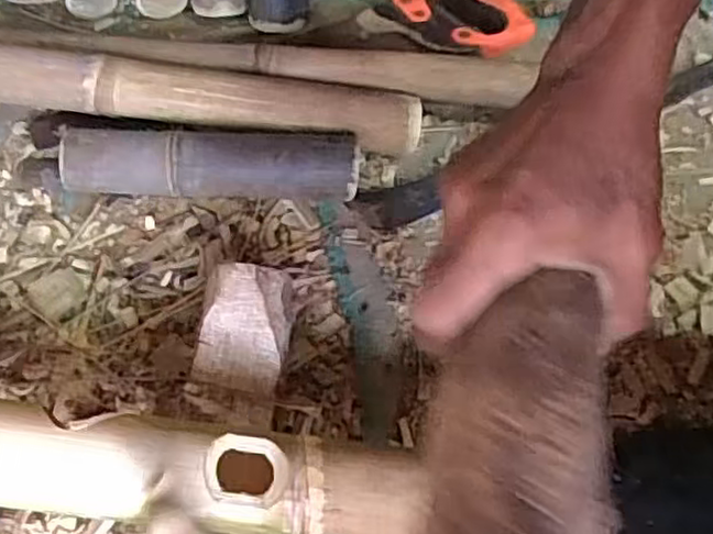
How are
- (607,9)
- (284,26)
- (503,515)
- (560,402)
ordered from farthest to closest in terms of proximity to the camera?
(284,26)
(607,9)
(560,402)
(503,515)

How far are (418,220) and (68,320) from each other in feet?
1.03

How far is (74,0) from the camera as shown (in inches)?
28.74

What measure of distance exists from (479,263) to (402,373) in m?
0.27

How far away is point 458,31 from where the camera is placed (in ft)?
2.42

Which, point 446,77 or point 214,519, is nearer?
point 214,519

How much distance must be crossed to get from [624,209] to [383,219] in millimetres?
336

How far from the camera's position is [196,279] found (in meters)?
0.61

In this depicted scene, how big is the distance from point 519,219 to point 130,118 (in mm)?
450

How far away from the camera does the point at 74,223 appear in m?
0.63

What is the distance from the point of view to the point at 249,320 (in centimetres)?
54.9

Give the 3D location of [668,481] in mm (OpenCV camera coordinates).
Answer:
(177, 123, 467)

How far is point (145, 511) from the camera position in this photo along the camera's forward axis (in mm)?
439

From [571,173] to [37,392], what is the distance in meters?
0.43

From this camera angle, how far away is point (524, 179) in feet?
1.09

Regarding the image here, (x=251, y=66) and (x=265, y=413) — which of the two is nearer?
(x=265, y=413)

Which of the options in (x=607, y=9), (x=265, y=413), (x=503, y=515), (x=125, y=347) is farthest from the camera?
(x=125, y=347)

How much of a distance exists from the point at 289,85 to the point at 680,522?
438mm

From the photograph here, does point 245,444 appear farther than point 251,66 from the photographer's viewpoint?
No

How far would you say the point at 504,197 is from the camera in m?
0.33

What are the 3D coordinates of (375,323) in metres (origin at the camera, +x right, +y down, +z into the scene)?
(0.013, 0.045, 0.611)

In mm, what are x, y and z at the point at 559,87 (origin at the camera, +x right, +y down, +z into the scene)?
(90, -82, 346)

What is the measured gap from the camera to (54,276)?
594mm
